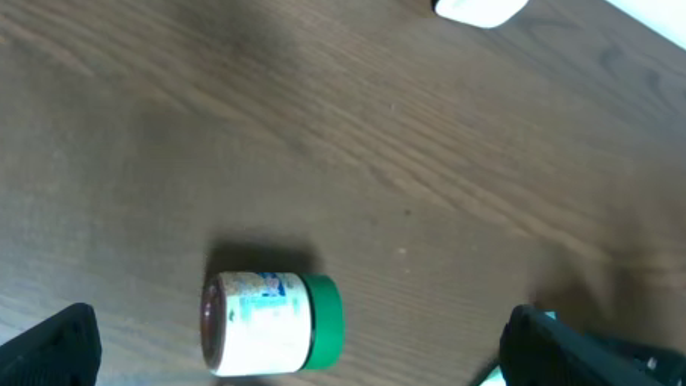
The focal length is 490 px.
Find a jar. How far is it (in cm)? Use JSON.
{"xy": [270, 324], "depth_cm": 31.0}
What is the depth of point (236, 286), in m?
0.315
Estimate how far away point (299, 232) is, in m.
0.404
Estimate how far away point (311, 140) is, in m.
0.425
